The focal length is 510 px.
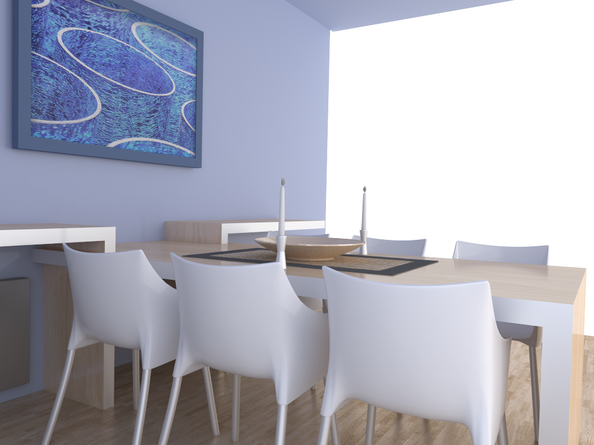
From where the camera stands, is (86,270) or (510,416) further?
(510,416)

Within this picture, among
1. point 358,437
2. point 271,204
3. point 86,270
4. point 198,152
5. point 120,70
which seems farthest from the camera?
point 271,204

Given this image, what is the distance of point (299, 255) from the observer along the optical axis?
2.15 m

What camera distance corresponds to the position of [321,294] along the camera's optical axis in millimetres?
1691

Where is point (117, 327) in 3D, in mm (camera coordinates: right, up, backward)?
(-650, -381, -1863)

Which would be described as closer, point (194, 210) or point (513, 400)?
point (513, 400)

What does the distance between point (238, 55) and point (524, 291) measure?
2973 millimetres

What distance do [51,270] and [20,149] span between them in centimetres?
60

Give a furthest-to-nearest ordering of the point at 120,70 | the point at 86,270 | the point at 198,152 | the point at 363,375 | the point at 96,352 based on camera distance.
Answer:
the point at 198,152 → the point at 120,70 → the point at 96,352 → the point at 86,270 → the point at 363,375

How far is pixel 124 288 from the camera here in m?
1.82

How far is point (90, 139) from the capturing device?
2.70 metres

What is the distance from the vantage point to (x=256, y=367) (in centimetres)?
157

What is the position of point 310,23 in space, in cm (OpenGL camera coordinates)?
(13, 184, -475)

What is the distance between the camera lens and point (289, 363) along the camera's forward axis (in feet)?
5.07

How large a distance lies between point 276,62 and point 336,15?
0.87 metres

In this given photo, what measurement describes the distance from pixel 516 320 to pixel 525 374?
74.5 inches

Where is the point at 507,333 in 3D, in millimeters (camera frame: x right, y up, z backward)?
(947, -500, -2317)

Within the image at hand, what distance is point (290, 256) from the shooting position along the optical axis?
86.4 inches

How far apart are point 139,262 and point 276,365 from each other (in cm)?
62

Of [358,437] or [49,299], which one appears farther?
[49,299]

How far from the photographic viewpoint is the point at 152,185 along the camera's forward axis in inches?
125

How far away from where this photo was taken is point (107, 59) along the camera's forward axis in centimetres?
277

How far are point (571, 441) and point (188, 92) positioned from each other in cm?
277
